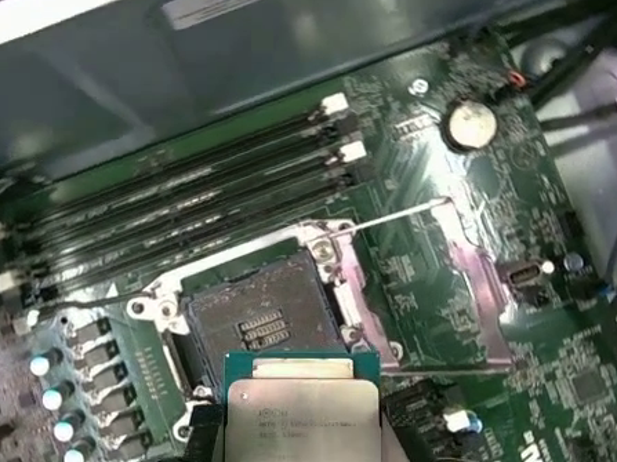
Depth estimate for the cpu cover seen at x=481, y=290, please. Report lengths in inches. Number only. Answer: 9.4
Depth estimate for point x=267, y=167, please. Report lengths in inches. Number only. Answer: 9.1
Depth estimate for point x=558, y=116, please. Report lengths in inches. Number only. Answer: 10.2
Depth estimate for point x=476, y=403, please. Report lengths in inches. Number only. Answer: 9.5
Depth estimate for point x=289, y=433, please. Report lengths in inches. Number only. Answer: 6.0
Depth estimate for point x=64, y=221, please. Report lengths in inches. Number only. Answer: 8.9
